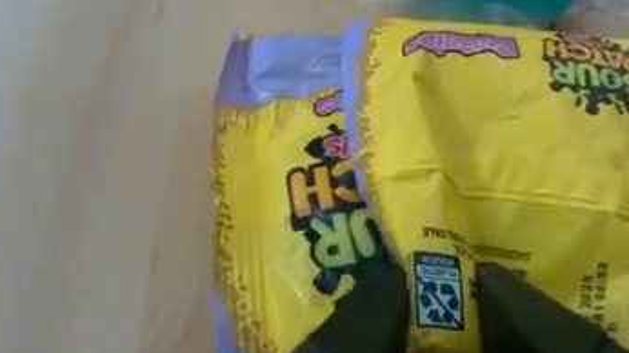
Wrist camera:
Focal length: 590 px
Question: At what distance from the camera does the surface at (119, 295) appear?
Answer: 12.0 cm

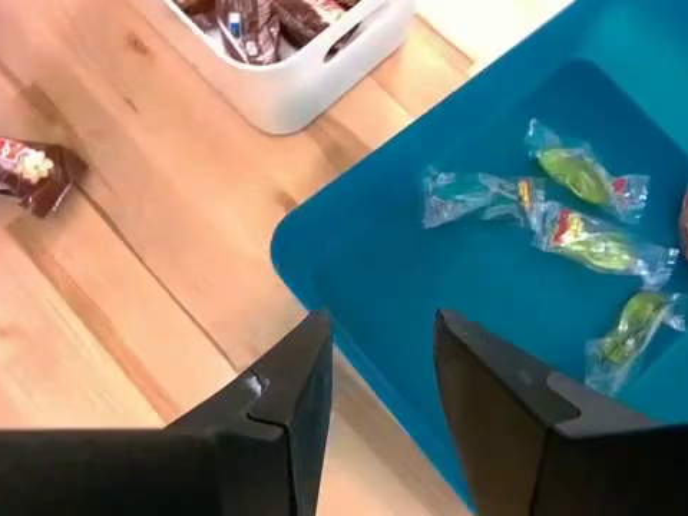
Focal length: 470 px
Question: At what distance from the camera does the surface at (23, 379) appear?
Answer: 24.7 cm

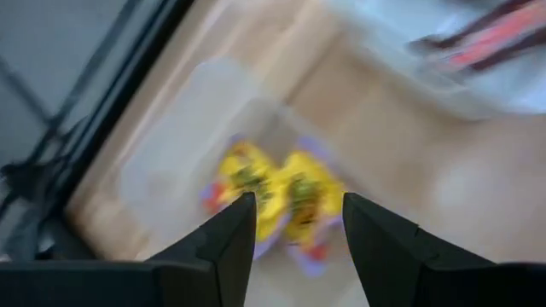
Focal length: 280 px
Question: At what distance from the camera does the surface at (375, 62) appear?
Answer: 21.1 cm

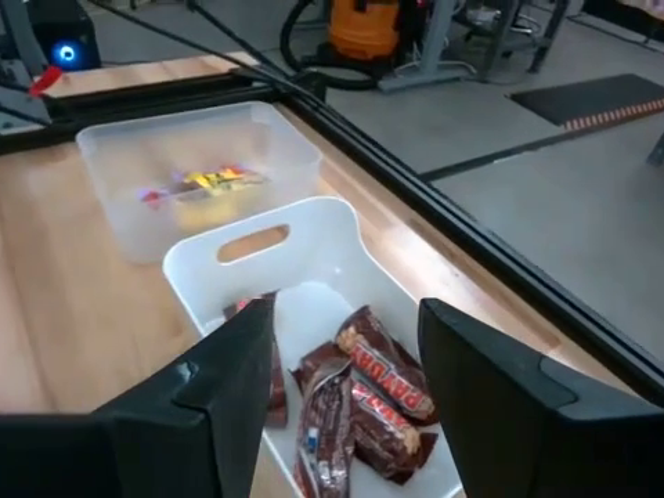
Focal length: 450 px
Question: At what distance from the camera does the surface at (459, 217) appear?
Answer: 44.7 cm

